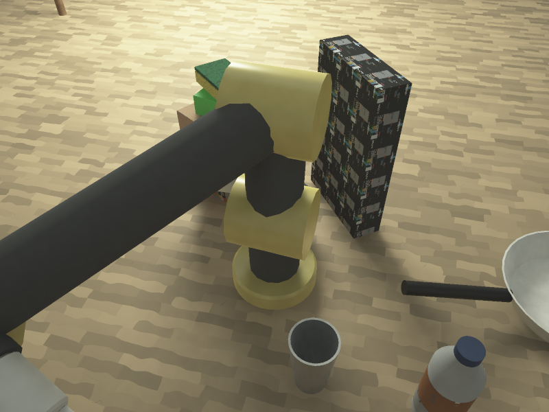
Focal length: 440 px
Q: Compute the depth of the box seen at (359, 132) in camera coordinates.
[A] 68.6 cm [B] 97.6 cm
A: A
Q: What's the camera depth reading for the bottle seen at (452, 378)?
[A] 88.2 cm [B] 159.6 cm [C] 48.7 cm
A: C
Q: Tell me the distance from the viewpoint to the cup seen at (313, 349).
[A] 61.2 cm [B] 120.7 cm
A: A
